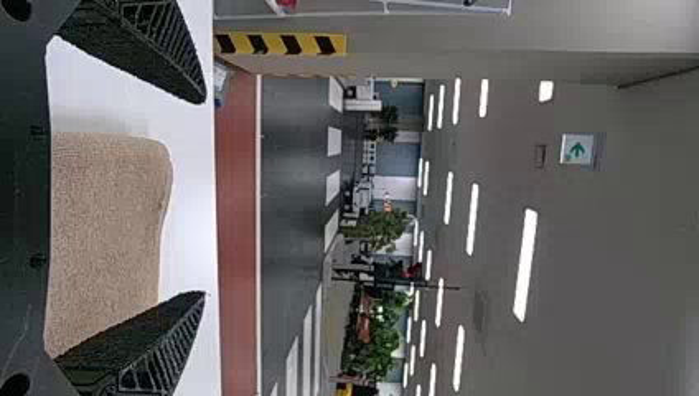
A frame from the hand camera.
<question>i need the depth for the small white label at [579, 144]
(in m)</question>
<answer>2.7 meters</answer>
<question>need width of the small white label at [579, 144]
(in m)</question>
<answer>0.2 meters</answer>
